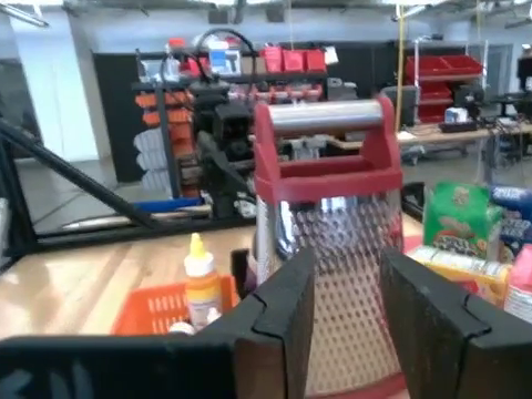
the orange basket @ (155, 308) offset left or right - left 18.0 cm
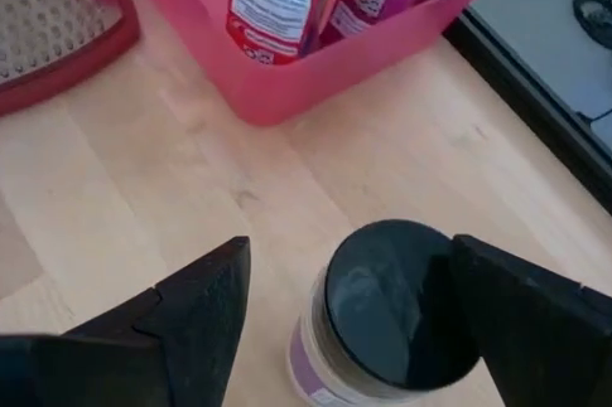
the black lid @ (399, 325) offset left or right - right 1.1 cm
